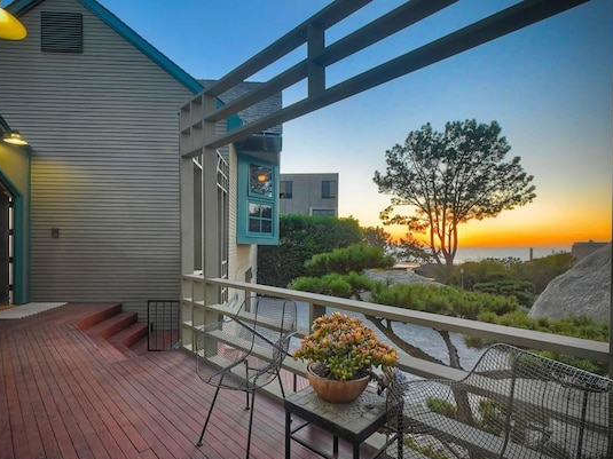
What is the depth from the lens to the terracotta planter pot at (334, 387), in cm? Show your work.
Edges: (306, 371), (370, 380)
Actual size across the line of sight ≈ 32.6 cm
Size in pixels = sqrt((370 - 306)^2 + (380 - 371)^2) = 65 px
Focal length ≈ 340 px
Distance from the camera = focal length * actual size / size in pixels = 340 * 32.6 / 65 = 170.5 cm
